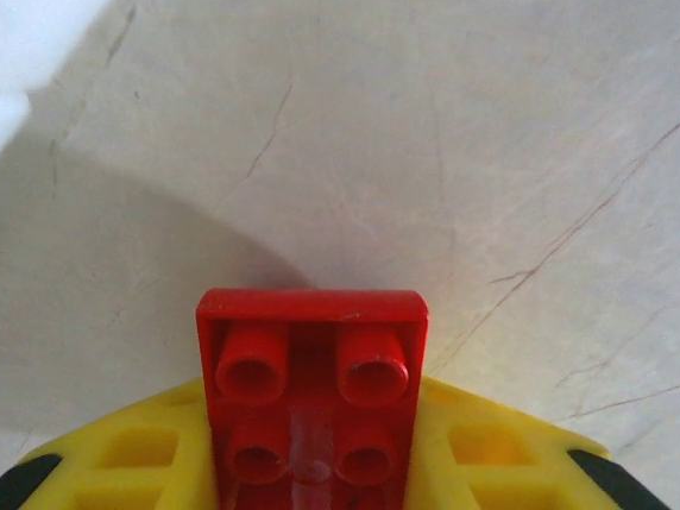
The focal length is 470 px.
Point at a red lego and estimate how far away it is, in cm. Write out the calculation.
Location: (312, 372)
Endpoints: (207, 399), (416, 399)
Apparent span = 416 − 207 = 209 px
True span ≈ 3.1 cm
Distance = focal length × true span / apparent span = 470 × 3.1 / 209 = 7.0 cm
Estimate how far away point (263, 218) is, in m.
0.081
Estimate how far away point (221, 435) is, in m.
0.071
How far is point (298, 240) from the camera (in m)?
0.083
